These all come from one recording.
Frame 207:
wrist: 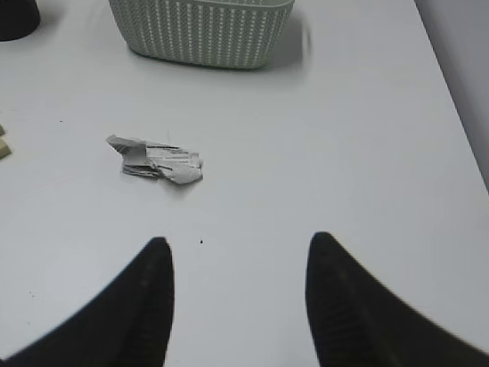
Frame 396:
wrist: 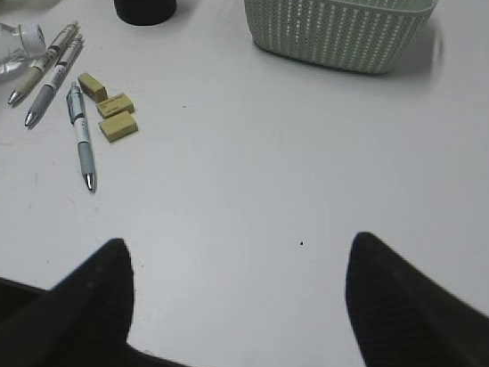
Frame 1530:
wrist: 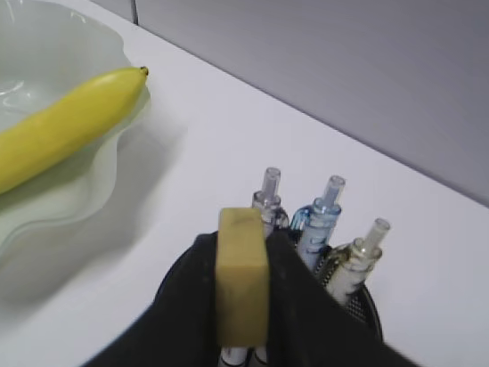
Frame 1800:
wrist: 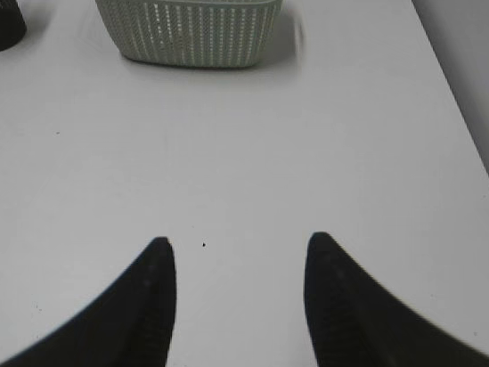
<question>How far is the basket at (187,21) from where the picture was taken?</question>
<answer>447 mm</answer>
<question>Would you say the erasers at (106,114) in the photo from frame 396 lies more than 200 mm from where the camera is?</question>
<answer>yep</answer>
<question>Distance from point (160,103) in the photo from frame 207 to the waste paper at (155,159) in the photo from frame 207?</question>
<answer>83 mm</answer>
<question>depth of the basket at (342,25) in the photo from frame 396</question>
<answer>435 mm</answer>
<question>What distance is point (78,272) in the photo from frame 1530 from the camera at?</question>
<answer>250 mm</answer>
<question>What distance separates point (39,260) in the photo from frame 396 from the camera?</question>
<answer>356 mm</answer>
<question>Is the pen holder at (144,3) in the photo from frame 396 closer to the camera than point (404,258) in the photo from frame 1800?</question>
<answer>nope</answer>
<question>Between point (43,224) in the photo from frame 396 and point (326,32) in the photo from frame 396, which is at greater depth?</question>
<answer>point (326,32) in the photo from frame 396</answer>
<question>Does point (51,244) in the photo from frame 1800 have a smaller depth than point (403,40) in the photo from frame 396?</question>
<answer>yep</answer>
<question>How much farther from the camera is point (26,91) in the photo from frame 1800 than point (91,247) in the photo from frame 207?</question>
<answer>117 mm</answer>
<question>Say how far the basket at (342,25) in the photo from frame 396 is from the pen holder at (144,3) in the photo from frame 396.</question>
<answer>235 mm</answer>
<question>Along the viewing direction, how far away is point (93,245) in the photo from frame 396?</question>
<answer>364 mm</answer>
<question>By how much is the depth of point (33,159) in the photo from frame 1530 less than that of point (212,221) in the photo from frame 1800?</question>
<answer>131 mm</answer>
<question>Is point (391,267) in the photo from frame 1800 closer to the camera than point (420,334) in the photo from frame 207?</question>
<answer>nope</answer>
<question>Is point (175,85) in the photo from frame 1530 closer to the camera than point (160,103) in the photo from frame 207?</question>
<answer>yep</answer>
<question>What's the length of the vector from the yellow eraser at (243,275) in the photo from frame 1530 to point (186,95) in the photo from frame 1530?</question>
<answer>263 mm</answer>
